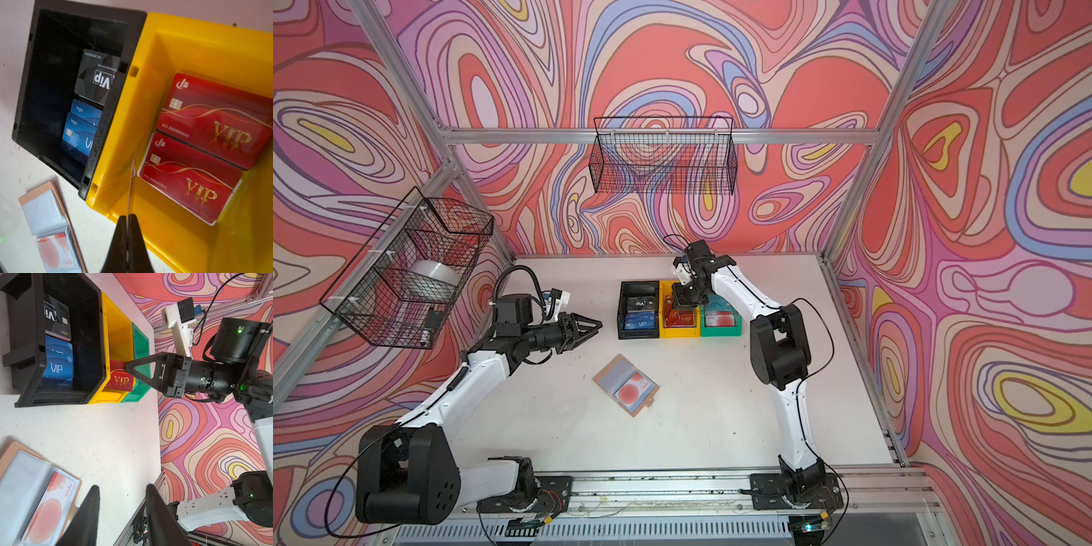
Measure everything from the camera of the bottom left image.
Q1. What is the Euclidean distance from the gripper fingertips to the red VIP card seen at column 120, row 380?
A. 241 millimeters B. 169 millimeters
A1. A.

